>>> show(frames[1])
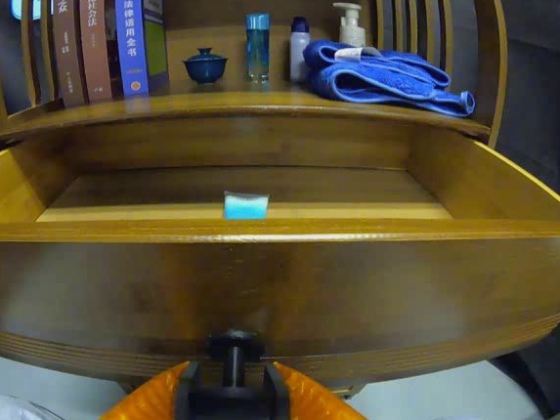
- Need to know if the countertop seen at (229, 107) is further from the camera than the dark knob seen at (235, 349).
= yes
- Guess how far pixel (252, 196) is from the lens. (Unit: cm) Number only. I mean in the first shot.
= 32.6
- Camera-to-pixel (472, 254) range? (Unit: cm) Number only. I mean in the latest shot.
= 11.5
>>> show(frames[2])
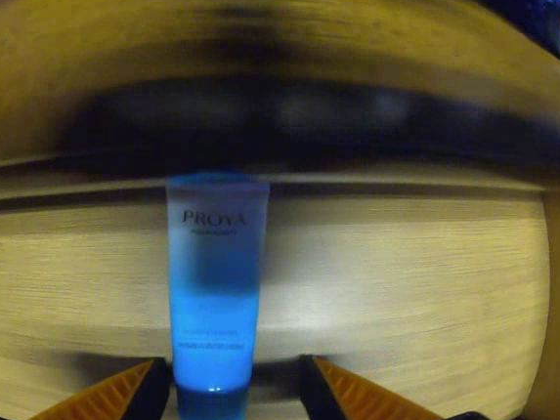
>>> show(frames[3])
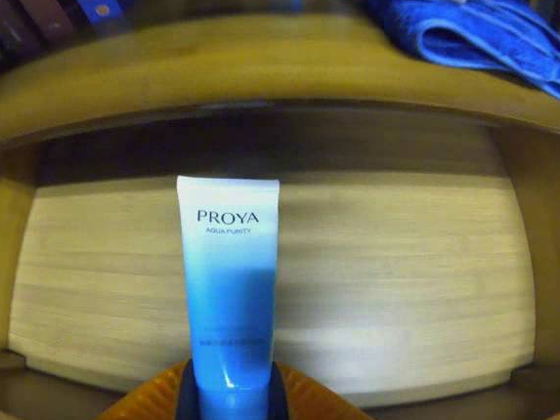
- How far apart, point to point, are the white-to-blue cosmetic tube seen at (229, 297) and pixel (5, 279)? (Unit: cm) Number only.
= 26.5
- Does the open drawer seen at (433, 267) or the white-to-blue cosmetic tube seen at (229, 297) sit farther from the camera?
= open drawer
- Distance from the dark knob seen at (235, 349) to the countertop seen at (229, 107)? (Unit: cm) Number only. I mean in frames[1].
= 22.5
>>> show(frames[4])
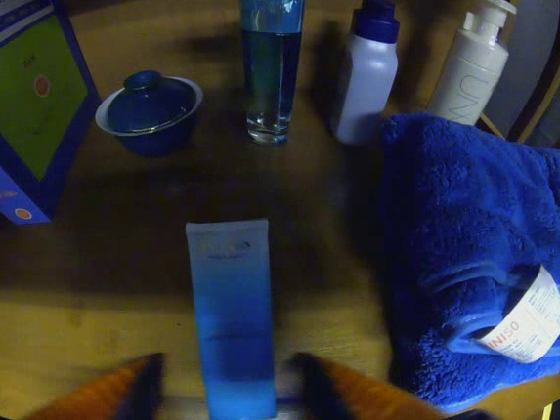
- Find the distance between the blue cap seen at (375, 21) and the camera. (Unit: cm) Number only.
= 15.4
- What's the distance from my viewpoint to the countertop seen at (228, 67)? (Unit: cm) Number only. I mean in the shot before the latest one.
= 16.7
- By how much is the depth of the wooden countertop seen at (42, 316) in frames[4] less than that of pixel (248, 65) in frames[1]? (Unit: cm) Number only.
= 33.2
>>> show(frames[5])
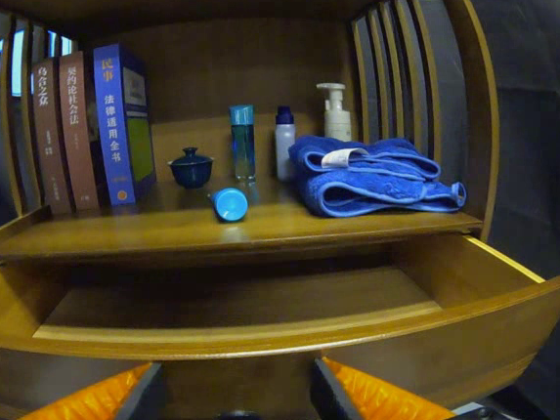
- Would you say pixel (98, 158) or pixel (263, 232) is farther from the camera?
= pixel (98, 158)
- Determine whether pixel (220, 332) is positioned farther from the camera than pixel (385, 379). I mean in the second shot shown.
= no
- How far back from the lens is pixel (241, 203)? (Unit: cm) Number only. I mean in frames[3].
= 12.0
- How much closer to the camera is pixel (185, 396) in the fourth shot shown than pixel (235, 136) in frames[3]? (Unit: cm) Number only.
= 15.2
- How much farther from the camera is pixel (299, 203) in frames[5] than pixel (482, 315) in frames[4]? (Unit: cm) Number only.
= 28.5
